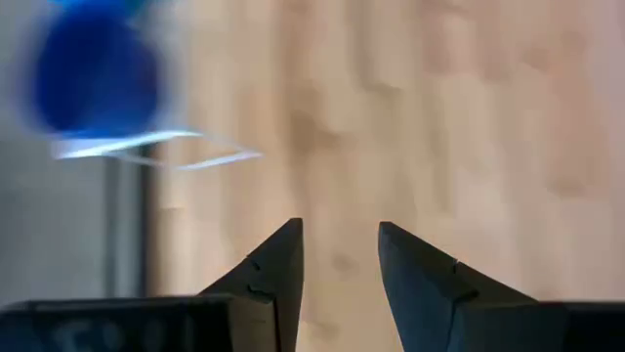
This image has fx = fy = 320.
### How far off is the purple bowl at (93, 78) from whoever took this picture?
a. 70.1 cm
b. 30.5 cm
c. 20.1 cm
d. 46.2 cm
b

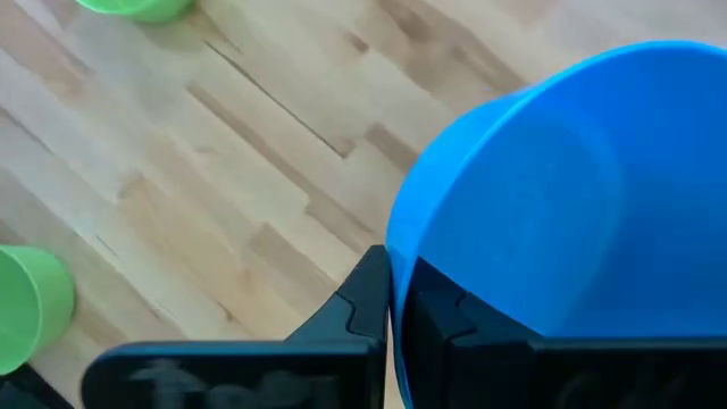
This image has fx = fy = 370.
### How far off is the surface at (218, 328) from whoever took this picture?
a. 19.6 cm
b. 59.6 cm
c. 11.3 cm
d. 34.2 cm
d

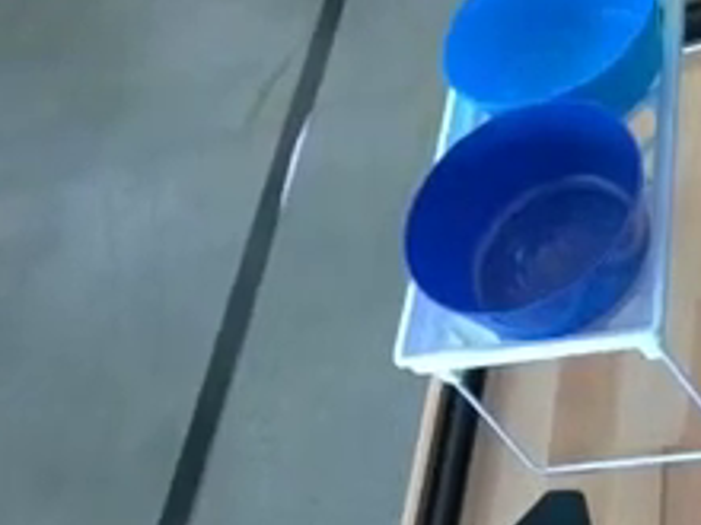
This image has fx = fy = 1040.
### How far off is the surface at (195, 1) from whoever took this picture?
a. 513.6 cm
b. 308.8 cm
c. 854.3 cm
b

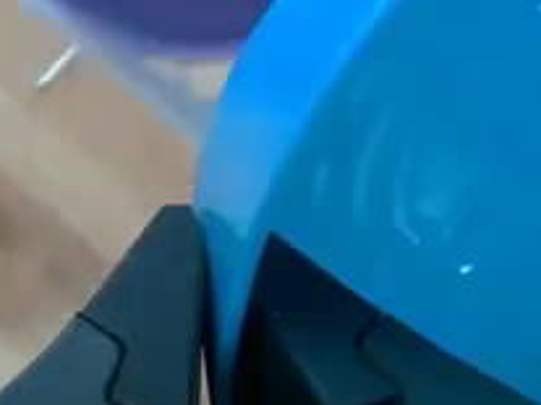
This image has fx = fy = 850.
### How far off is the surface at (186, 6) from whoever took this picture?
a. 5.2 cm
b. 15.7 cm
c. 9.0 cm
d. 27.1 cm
d

